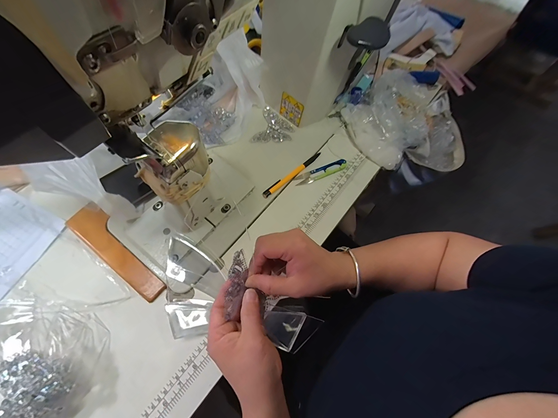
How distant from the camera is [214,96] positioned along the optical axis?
470 millimetres

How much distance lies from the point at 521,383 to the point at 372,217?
1606 millimetres

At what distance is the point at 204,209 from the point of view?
0.409 m

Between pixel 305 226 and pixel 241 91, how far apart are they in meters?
0.293

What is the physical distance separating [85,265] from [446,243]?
54.4 cm

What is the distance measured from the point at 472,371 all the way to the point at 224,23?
32.2 centimetres

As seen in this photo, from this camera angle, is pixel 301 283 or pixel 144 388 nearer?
pixel 301 283

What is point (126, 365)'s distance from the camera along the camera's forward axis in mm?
335

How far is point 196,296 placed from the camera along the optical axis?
1.215 ft

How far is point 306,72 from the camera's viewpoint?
1.261 ft

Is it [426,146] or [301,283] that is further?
[426,146]

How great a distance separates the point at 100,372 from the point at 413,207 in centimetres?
170.9

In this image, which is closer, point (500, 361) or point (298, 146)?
point (500, 361)

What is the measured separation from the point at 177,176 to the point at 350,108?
0.380 metres

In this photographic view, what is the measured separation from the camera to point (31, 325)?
35.2 cm

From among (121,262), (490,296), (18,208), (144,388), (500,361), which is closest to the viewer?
(500,361)

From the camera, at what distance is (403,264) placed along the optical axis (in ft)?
1.092

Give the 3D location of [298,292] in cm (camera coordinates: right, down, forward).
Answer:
(2.2, 9.3, 27.7)

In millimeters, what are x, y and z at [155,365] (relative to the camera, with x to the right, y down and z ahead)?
(-166, 211, 335)

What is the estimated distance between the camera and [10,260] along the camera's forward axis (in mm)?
396

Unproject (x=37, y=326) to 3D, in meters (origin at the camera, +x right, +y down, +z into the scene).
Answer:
(-0.343, 0.168, 0.353)

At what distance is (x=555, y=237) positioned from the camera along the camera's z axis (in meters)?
1.093

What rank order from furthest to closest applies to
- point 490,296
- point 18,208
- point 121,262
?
point 18,208 → point 121,262 → point 490,296
